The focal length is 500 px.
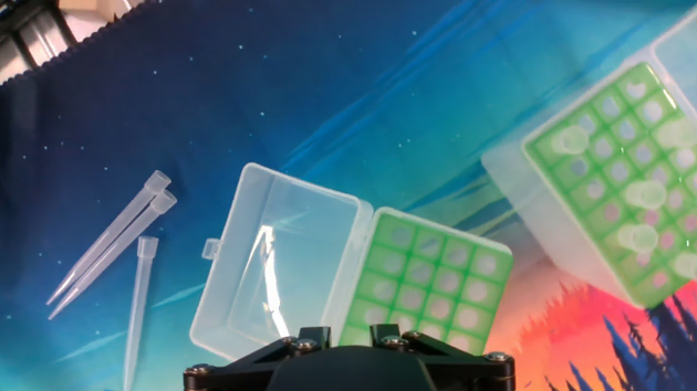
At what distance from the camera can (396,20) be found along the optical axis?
427 millimetres

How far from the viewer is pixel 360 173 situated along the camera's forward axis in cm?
43.0

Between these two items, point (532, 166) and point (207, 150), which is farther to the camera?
point (207, 150)

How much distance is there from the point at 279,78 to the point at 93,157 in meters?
0.17

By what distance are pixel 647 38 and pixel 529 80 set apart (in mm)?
105

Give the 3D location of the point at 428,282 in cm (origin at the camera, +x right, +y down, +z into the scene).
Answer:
(4.8, 5.2, 29.8)

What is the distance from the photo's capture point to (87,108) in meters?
0.43

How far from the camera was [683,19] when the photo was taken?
0.42 meters

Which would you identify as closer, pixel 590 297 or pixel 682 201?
pixel 682 201

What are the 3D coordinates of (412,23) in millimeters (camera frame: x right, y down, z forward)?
(54, -146, 427)

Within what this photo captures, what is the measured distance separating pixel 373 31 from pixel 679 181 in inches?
10.09

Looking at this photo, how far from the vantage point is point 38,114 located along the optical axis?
43.3 cm

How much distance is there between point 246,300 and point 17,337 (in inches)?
7.96

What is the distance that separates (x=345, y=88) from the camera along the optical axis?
429 millimetres

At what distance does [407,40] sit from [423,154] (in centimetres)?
9.7

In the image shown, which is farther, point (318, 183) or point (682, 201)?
point (318, 183)

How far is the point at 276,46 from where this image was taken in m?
0.43

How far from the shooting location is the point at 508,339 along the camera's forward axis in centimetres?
42.9

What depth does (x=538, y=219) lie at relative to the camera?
42.7 cm

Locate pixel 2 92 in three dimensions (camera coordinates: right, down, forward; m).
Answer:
(-0.293, -0.088, 0.428)

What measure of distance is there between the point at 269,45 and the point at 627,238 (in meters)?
0.31
